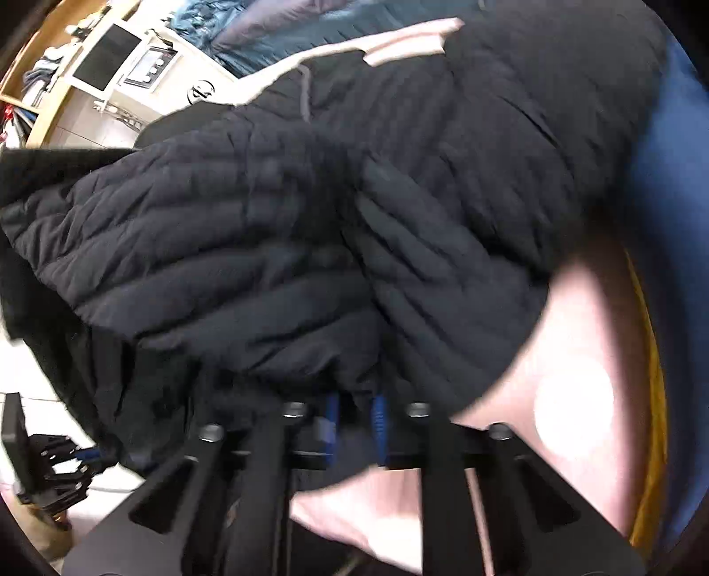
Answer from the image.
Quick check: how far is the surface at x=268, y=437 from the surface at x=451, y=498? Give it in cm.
5.0
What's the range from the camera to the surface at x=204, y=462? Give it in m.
0.049
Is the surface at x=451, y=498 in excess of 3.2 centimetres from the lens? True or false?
true
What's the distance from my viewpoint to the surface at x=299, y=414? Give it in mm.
77
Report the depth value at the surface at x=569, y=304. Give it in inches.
5.3
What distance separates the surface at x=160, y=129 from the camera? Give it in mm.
376
